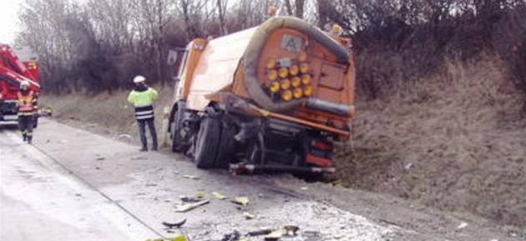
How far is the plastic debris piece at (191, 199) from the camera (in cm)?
793.8
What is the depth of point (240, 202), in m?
7.762
